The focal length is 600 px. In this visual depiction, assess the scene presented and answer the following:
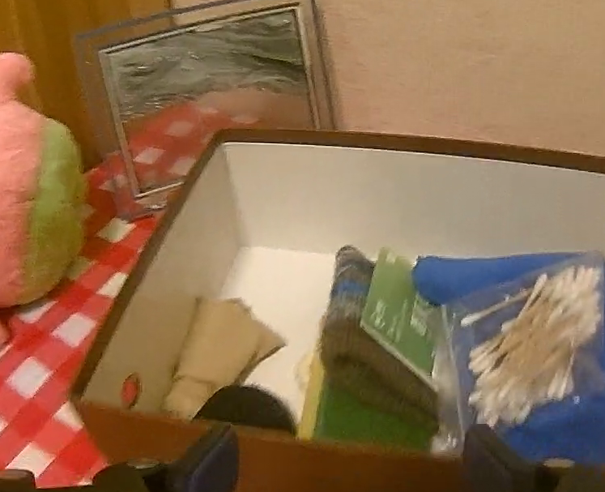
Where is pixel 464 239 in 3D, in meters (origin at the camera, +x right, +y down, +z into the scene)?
(0.124, -0.006, 0.454)

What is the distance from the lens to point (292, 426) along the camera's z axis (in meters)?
0.361

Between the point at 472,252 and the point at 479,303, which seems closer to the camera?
the point at 479,303

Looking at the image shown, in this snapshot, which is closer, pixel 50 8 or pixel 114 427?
pixel 114 427

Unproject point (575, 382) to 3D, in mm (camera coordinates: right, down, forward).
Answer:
(132, 65, 268)

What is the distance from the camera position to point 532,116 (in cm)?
50.3

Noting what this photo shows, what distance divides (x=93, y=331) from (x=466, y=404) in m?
0.293

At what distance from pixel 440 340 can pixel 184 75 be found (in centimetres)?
32.8

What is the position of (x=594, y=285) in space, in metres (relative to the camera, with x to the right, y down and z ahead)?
(0.149, 0.019, 0.283)

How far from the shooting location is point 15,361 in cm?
43.5

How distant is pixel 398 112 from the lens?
1.922ft

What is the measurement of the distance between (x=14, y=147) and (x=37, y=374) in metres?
0.172

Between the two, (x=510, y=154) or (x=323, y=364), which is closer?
(x=323, y=364)

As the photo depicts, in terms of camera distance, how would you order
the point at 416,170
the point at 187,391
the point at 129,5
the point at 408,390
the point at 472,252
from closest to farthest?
the point at 408,390 → the point at 187,391 → the point at 416,170 → the point at 472,252 → the point at 129,5

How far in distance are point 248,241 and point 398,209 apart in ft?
0.433

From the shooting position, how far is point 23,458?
1.212ft

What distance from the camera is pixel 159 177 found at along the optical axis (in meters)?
0.546

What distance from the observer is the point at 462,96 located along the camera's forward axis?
0.533m

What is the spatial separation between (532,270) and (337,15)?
360 mm

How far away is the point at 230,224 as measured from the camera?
479 mm

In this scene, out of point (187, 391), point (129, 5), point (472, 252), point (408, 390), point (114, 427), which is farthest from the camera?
point (129, 5)

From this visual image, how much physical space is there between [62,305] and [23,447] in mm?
135

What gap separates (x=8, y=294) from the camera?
0.438m
